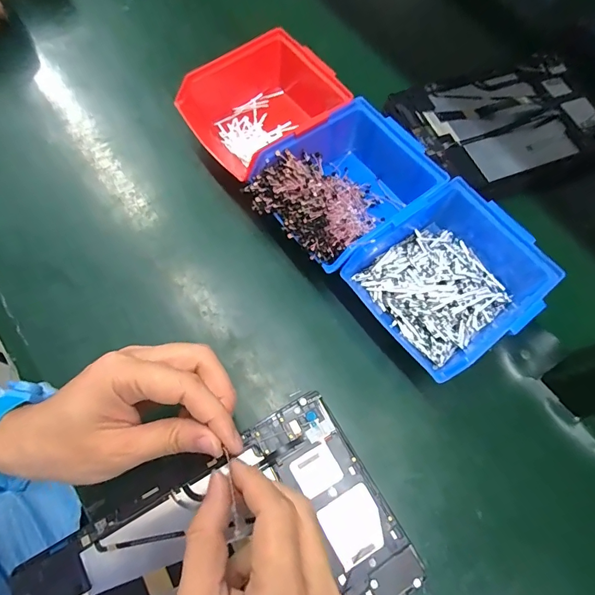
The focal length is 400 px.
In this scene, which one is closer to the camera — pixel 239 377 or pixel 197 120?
pixel 239 377

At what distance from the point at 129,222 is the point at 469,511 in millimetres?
390

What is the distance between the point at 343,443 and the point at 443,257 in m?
0.19

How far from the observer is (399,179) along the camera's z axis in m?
0.41

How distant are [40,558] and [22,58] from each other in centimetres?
51.4

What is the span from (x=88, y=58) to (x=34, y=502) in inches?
19.24

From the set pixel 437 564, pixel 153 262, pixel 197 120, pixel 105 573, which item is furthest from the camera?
pixel 197 120

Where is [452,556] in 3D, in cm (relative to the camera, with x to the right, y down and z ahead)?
(11.6, 19.4, 30.0)

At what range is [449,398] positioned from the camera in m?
0.34

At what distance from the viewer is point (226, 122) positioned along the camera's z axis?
0.43m

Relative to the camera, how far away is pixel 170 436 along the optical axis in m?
0.23

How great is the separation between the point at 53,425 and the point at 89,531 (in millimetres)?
103

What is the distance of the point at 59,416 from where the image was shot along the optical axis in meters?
0.22

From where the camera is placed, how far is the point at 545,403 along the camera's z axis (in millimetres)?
349

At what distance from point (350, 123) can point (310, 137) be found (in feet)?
0.17

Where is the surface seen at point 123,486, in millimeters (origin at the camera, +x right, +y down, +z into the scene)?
(-131, 142, 300)

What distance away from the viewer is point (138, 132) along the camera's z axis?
0.43m

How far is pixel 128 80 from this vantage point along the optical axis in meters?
0.46

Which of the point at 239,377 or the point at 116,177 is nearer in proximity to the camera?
the point at 239,377

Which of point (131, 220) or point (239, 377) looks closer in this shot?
point (239, 377)

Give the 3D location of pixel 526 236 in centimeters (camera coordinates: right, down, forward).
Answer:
(19.0, -5.1, 33.4)

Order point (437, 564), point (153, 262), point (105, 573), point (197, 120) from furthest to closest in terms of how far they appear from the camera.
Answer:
point (197, 120) > point (153, 262) > point (437, 564) > point (105, 573)

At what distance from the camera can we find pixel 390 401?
0.34m
